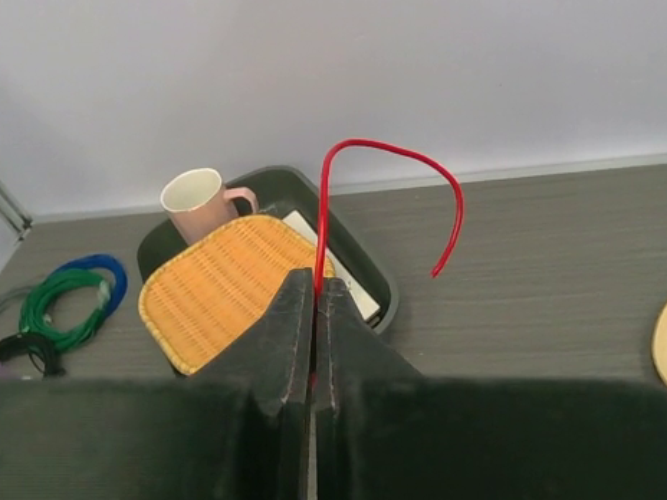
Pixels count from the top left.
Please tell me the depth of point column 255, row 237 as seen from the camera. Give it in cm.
68.6 cm
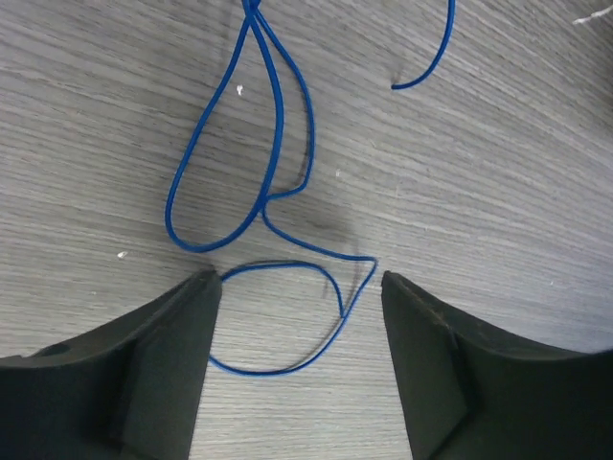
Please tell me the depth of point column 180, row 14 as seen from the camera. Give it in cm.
11.2 cm
